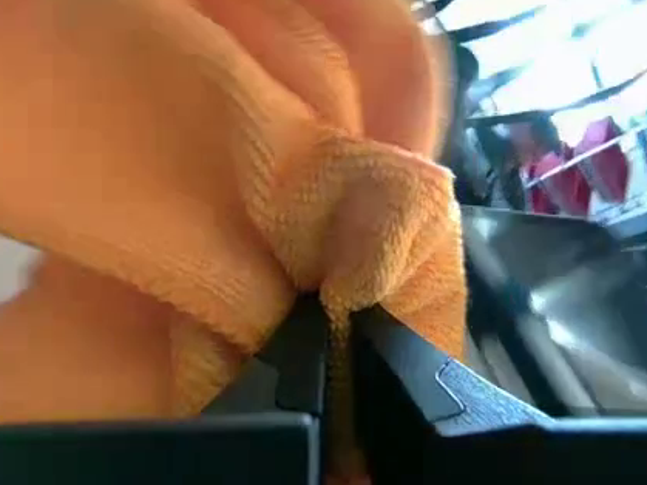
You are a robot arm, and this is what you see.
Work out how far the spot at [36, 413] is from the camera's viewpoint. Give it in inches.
4.1
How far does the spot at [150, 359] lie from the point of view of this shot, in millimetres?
106
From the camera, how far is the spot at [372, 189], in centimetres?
9.8
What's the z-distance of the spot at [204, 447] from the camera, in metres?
0.035
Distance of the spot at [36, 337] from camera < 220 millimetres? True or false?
True
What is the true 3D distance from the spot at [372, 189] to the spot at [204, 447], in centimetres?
7.1
